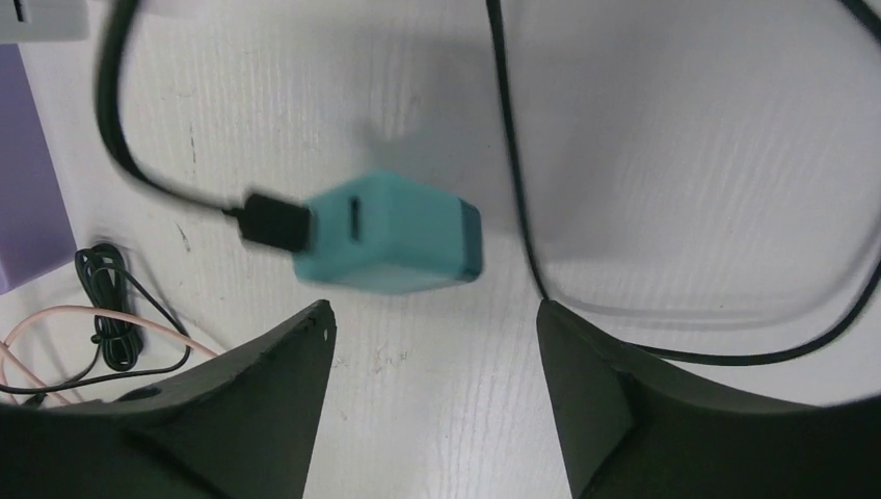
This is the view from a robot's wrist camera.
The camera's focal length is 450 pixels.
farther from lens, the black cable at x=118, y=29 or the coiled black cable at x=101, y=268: The coiled black cable
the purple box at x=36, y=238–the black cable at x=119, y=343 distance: 5.9 cm
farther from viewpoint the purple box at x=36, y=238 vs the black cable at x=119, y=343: The black cable
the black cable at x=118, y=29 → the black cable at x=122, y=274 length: 10.2 cm
